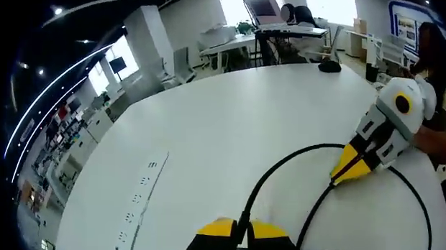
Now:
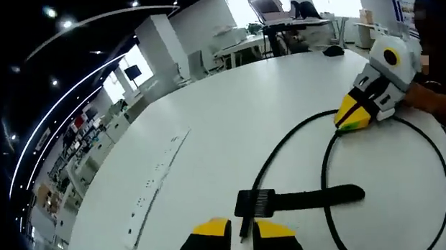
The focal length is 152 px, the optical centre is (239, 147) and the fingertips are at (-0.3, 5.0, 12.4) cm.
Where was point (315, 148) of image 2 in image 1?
[302, 190]
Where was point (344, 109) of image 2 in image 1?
[344, 162]
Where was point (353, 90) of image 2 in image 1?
[355, 138]
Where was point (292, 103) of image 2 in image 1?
[283, 124]
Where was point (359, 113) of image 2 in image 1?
[358, 167]
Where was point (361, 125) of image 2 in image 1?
[357, 177]
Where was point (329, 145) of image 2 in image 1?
[320, 197]
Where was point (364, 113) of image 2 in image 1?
[364, 167]
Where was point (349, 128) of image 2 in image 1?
[345, 181]
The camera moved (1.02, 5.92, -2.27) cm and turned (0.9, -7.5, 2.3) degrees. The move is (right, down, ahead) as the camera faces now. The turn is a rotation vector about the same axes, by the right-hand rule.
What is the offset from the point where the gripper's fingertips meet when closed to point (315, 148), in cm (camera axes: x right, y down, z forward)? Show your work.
In image 1: (302, 190)
Lens distortion: too large to triangulate
Depth by eye: about 18.5 cm
Right of the camera: about 10.1 cm
Down from the camera: about 0.1 cm
Offset = (right, down, depth) - fingertips = (10.1, 0.1, 18.5) - (-0.3, 5.0, 12.4) = (10.4, -4.9, 6.1) cm
Between the fingers? no
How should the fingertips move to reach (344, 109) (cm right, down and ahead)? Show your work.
In image 1: (344, 162)
Lens distortion: too large to triangulate
Depth by eye: about 16.1 cm
Right of the camera: about 13.9 cm
Down from the camera: about -5.1 cm
Offset = (right, down, depth) - fingertips = (13.9, -5.1, 16.1) - (-0.3, 5.0, 12.4) = (14.2, -10.1, 3.7) cm
Between the fingers? no
